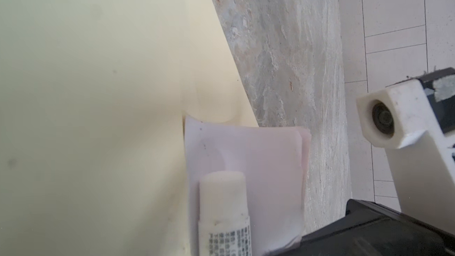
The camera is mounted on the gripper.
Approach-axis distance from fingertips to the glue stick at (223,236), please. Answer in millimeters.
About 10 millimetres.

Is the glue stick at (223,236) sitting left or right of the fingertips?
Left.

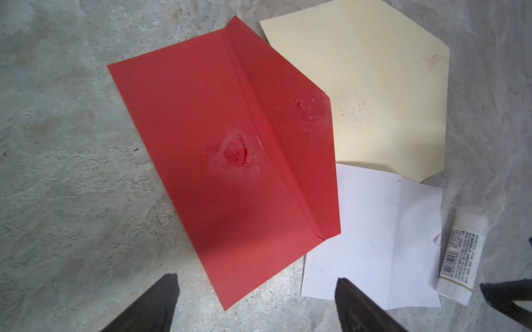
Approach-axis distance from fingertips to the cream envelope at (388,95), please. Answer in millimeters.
About 170 millimetres.

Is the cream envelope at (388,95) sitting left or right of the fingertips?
Right.

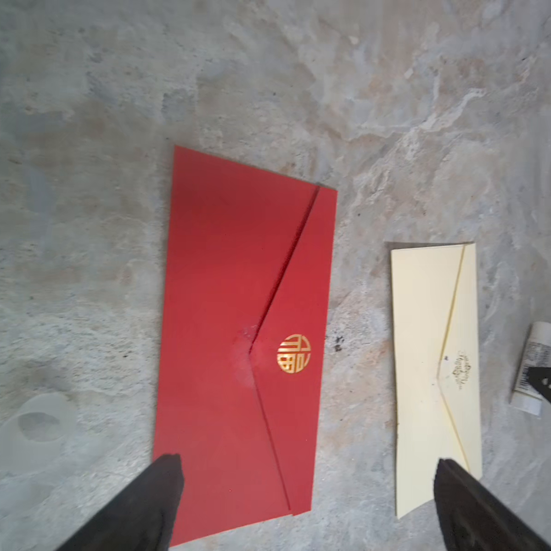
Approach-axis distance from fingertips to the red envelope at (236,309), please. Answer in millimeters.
About 110 millimetres.

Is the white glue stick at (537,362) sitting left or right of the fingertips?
Right.

